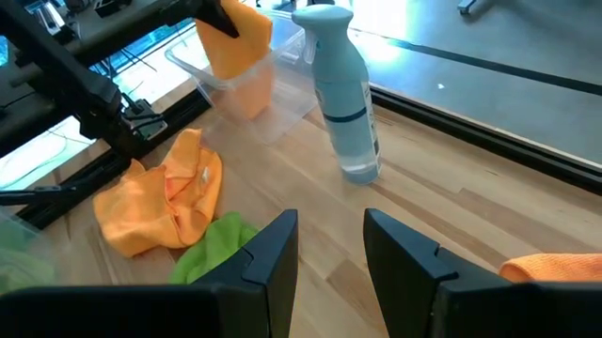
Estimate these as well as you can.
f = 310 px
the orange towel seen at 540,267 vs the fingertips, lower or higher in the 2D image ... Lower
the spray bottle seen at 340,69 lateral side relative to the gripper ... Right
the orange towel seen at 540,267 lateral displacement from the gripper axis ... Right 21.0 cm
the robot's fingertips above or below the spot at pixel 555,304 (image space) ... Above
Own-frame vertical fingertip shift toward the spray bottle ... Up
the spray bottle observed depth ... 29.9 cm
